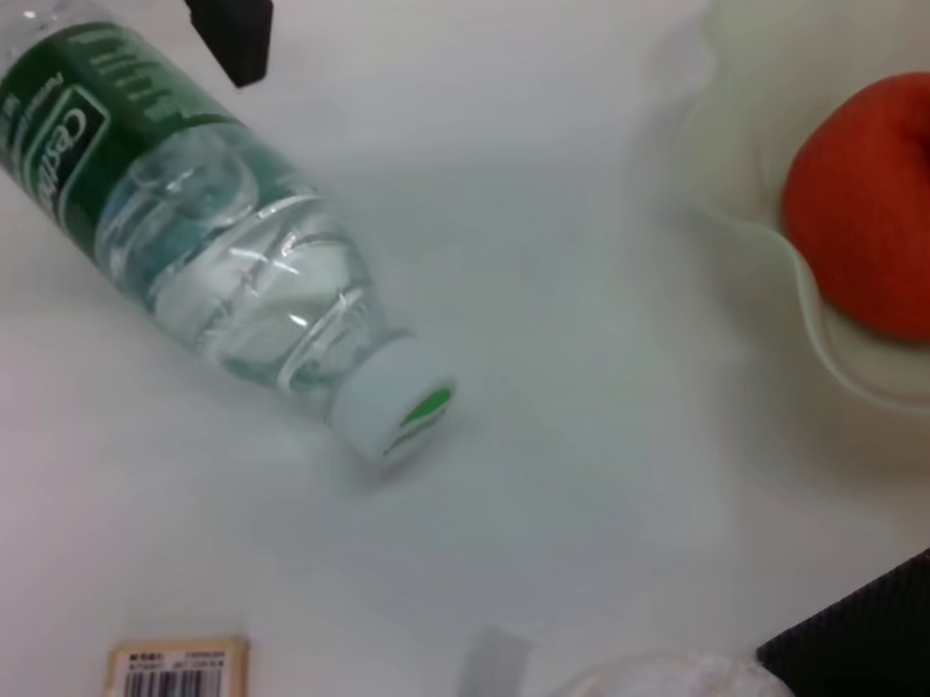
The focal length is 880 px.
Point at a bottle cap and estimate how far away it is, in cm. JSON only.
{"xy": [393, 400], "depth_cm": 22.1}
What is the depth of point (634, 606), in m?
0.241
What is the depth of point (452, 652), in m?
0.232
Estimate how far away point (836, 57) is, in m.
0.312
